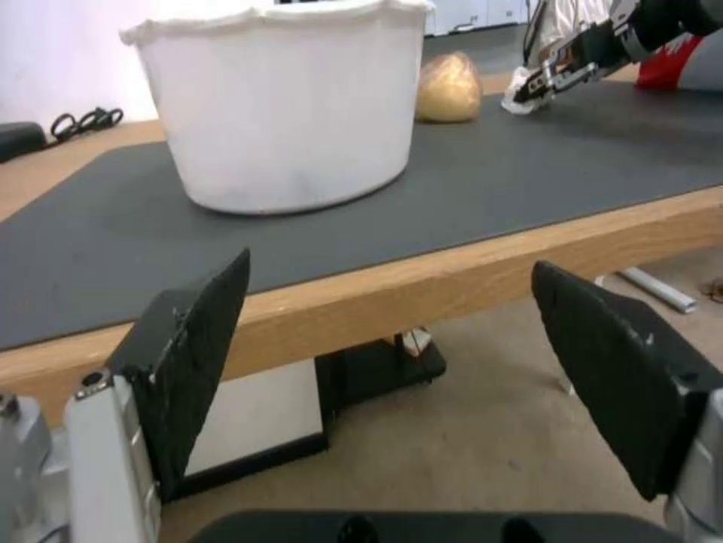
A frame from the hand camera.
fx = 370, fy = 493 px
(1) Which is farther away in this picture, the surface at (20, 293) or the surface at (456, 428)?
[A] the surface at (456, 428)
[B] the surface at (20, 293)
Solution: A
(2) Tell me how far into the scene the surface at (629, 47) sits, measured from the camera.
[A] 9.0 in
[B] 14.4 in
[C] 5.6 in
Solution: B
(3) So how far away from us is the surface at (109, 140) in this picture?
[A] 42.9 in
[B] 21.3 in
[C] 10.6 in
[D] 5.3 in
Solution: B
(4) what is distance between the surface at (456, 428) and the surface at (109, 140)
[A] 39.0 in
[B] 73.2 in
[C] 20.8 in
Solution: A
